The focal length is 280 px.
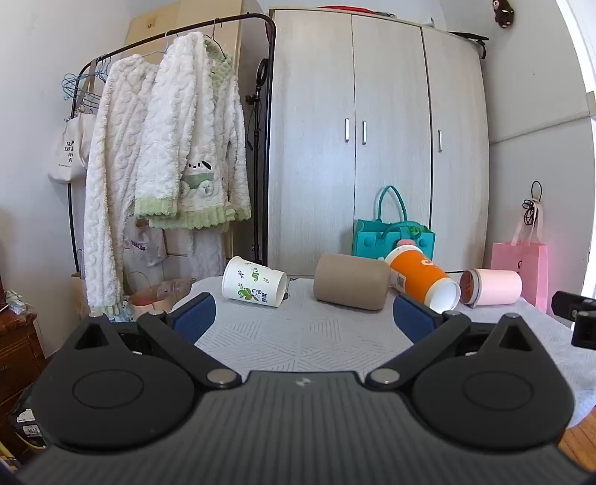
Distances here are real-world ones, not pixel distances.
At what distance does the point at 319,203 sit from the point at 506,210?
2.839 ft

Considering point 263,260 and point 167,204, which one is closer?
point 167,204

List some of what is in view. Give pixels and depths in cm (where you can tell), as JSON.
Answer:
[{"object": "pink paper gift bag", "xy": [522, 269]}, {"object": "teal felt handbag", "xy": [391, 239], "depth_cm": 90.9}, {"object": "grey three-door wardrobe", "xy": [373, 149], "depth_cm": 106.9}, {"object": "pale patterned cloth", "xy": [298, 336], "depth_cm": 31.2}, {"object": "plain tan cylindrical cup", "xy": [350, 282], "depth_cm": 37.9}]

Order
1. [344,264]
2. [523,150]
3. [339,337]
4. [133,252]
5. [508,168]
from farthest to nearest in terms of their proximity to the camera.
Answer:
[133,252] → [508,168] → [523,150] → [344,264] → [339,337]

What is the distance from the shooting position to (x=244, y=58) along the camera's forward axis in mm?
1159

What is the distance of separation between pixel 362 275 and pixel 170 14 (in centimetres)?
169.9

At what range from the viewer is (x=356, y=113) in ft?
3.435

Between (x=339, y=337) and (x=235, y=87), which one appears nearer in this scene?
(x=339, y=337)

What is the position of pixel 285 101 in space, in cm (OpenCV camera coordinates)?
(-6.6, -51.7, 102.6)

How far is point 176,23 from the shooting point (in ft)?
3.561

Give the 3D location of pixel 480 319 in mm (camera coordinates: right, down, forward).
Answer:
(264, 131, 335)

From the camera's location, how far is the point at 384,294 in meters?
0.373

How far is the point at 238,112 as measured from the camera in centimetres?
96.6

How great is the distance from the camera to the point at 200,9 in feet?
3.467

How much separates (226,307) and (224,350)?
0.366 feet

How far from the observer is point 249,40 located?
45.71 inches

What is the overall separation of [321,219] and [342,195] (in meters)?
0.127

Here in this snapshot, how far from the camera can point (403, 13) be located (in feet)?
4.650
